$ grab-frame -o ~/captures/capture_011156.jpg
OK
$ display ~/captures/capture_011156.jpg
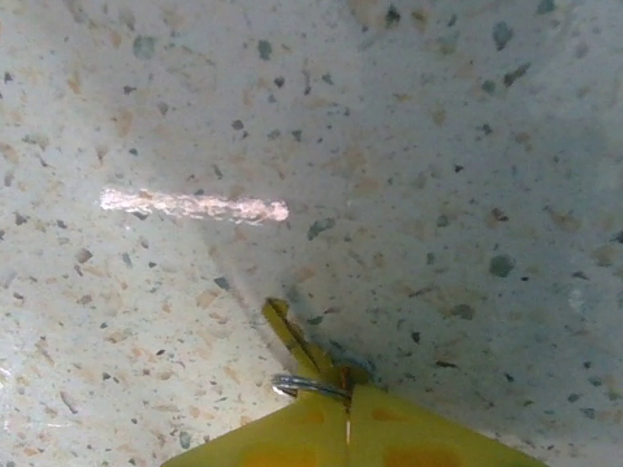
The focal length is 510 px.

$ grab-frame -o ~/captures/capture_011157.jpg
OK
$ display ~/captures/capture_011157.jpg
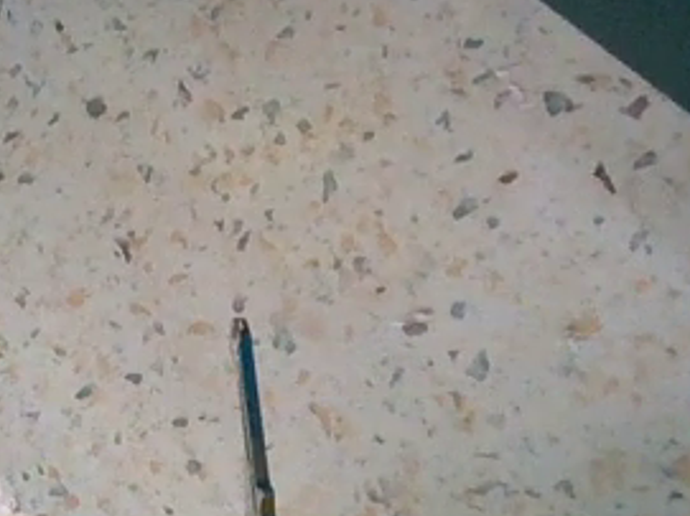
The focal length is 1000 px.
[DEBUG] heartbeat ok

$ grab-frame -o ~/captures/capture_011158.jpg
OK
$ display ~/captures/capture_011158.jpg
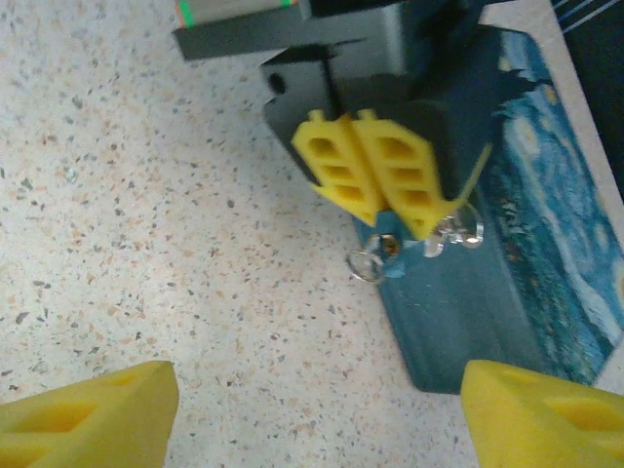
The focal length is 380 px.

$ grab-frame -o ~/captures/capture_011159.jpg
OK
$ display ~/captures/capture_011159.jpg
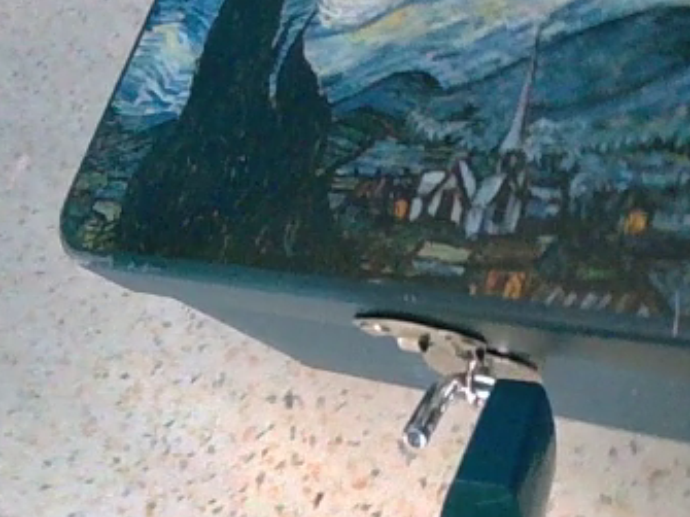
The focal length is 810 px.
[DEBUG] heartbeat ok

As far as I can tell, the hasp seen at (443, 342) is 4.9 inches from the camera.
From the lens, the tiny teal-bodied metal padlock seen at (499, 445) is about 3.9 inches away.
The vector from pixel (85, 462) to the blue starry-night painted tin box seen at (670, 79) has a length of 8.3 inches.
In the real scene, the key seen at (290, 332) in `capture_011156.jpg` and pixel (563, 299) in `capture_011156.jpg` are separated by 1.8 inches, point to point.
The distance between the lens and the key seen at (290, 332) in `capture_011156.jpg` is 3.6 inches.
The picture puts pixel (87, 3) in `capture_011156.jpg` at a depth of 2.9 inches.
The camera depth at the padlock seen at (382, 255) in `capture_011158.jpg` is 5.0 inches.
